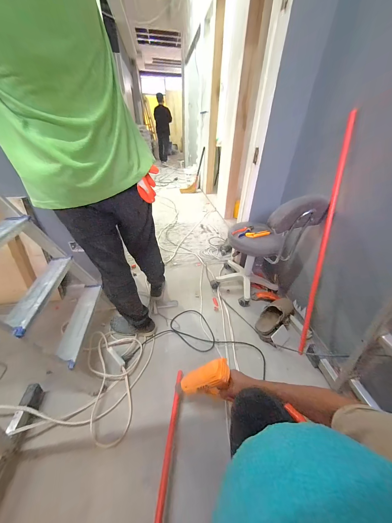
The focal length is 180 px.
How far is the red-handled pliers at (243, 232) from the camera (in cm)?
104.0
